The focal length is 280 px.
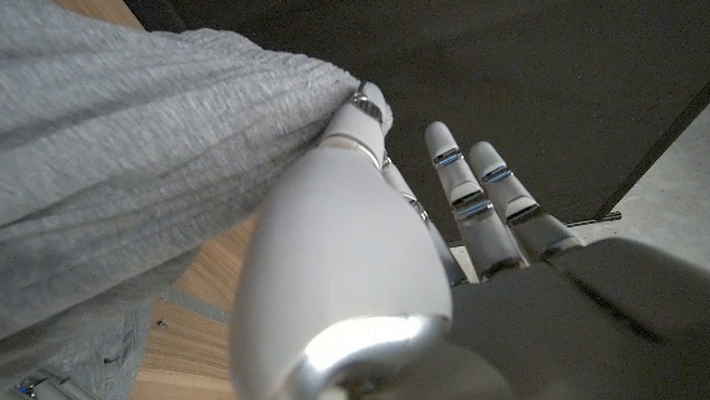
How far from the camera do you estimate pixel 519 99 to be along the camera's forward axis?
1.399 ft

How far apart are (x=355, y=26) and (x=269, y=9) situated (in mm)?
101

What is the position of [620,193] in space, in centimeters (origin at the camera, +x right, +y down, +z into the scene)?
(62.8, -1.5, 61.5)

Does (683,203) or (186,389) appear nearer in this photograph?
(186,389)

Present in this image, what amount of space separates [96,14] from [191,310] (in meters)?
0.318

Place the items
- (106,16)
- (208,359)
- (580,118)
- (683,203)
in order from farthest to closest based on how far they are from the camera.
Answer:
(683,203), (580,118), (208,359), (106,16)

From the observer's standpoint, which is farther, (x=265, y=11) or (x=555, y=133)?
(x=555, y=133)

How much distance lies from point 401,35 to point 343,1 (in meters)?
0.079

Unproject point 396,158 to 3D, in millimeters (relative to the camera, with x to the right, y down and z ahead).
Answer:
(80, -71, 521)

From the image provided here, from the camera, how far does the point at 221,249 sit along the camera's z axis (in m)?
0.440

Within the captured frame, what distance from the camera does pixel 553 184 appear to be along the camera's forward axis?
585mm

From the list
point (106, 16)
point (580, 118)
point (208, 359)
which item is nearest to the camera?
point (106, 16)

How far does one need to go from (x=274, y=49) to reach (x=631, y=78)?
51.7 cm

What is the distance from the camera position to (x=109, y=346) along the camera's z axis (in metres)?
0.254

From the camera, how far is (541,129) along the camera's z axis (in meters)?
0.470

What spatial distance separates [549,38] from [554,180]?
321mm

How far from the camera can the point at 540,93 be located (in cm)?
41.8

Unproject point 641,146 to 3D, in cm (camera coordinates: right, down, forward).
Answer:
(55.5, -9.4, 50.7)

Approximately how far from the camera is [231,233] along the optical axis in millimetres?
473

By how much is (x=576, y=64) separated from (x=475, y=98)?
0.139 meters

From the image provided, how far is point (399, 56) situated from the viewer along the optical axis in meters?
0.380

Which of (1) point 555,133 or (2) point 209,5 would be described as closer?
(2) point 209,5

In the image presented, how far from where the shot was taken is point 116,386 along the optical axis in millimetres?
258
